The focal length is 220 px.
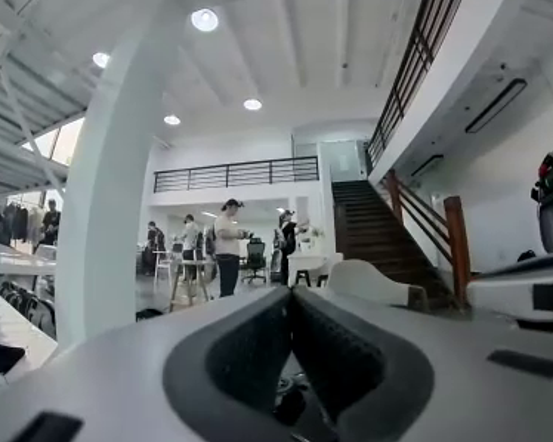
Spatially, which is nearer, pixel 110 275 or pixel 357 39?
pixel 110 275

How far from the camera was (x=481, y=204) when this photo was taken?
287.2 centimetres

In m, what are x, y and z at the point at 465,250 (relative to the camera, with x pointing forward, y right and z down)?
(2.036, 2.058, 0.407)

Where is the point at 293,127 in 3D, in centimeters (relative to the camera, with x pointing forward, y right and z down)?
(649.7, 52.4, -289.0)

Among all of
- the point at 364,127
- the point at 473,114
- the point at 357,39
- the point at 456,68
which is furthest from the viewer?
the point at 364,127

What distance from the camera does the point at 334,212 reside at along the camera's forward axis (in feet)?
8.011

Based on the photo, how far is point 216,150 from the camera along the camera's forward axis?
6747 mm

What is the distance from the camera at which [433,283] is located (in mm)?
2486

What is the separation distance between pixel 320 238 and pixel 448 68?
2.369 metres

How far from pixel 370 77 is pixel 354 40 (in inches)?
62.26

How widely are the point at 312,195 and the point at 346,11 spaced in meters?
4.667

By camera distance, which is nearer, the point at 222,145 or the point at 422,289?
the point at 422,289

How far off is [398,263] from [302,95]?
18.964 feet

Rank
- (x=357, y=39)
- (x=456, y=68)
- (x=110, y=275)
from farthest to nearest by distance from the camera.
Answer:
(x=357, y=39) → (x=456, y=68) → (x=110, y=275)

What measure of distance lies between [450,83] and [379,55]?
170.84 inches

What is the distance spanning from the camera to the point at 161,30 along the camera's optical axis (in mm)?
844

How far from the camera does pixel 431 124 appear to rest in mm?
2515

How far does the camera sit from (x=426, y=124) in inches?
98.20

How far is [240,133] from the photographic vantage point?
6690mm

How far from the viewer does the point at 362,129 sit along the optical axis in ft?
20.242

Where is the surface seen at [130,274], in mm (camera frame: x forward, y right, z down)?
(831, -587, 232)

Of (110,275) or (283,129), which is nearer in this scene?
(110,275)

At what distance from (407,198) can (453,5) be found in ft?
9.990
